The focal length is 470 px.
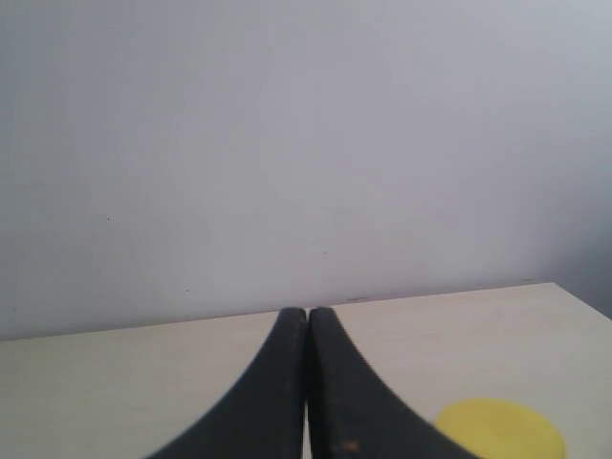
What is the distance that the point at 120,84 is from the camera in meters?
0.595

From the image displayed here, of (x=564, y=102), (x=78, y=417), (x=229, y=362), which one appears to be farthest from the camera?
(x=564, y=102)

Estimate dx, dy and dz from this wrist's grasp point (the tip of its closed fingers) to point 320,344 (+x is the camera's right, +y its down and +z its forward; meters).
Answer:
(0.004, -0.005, -0.025)

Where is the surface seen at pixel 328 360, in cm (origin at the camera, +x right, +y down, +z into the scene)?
(0.4, 2.8, 8.9)

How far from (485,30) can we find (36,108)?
0.582m

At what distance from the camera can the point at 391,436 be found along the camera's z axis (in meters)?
0.065

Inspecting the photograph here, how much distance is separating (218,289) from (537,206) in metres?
0.500

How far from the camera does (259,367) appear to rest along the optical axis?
86 mm

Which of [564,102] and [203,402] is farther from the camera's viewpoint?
[564,102]

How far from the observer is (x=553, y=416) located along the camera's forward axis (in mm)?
457

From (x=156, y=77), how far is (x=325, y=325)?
1.848ft

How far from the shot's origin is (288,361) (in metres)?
0.088

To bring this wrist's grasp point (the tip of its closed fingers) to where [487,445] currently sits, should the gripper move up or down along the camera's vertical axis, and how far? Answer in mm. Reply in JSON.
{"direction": "down", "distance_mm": 174}

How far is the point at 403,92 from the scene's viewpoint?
64.1cm

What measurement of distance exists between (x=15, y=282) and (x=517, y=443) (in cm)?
64.6

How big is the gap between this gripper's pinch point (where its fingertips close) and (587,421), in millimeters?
453

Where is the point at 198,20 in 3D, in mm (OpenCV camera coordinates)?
(-130, -234, 582)

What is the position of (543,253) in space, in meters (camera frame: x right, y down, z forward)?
(0.379, 0.068, 0.754)

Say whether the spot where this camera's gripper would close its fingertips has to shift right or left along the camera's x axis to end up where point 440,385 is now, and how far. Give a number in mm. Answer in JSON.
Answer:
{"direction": "right", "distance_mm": 147}

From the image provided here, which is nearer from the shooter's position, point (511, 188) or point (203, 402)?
point (203, 402)

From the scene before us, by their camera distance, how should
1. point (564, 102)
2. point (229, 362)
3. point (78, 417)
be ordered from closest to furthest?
point (78, 417), point (229, 362), point (564, 102)

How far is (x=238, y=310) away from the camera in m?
0.723

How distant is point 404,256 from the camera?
0.726m

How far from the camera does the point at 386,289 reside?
2.434ft

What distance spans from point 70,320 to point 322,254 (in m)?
0.380

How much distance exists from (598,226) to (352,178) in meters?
0.407

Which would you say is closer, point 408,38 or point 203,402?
point 203,402
